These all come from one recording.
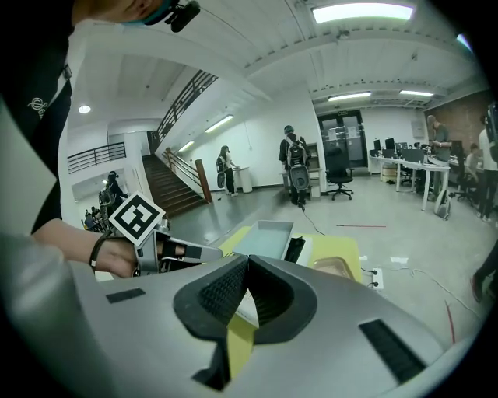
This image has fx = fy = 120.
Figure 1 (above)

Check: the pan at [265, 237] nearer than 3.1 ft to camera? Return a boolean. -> True
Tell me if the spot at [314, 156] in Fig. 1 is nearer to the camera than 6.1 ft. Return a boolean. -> False
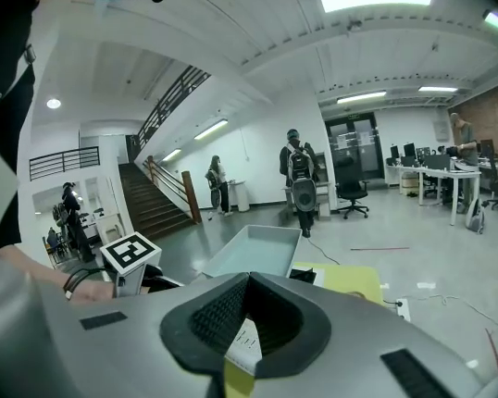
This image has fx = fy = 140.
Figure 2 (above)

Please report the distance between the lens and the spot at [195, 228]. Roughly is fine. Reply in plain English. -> Looks like 10 ft.
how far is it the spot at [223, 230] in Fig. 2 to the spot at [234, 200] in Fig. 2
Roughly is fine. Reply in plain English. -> Around 6 ft.
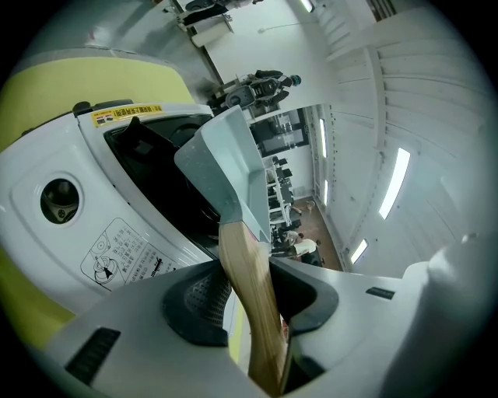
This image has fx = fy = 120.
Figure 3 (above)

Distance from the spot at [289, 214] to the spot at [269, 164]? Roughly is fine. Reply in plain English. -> It's about 9 ft.
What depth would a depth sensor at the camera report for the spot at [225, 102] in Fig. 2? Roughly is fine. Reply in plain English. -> Close to 9 ft.
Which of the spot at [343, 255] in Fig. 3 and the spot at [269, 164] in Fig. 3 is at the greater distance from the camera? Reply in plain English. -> Looks like the spot at [269, 164] in Fig. 3.
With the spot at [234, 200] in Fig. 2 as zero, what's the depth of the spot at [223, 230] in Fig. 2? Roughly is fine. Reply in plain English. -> -5 ft.
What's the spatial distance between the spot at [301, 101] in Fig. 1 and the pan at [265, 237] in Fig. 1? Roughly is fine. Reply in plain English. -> My estimate is 11 ft.
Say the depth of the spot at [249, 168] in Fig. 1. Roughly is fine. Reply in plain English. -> Maybe 12 ft.
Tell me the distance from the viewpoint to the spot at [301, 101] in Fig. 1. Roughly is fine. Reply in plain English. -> Around 8 ft.
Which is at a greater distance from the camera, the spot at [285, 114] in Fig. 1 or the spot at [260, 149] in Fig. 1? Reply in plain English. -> My answer is the spot at [260, 149] in Fig. 1.
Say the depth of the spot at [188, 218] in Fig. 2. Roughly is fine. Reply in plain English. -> About 11 ft.
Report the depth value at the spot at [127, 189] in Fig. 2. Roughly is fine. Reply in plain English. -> I'd say 7 ft.
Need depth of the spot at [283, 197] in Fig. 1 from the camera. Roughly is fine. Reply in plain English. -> It's about 10 ft away.
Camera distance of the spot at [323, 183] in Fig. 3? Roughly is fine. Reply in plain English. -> It's 14 ft away.
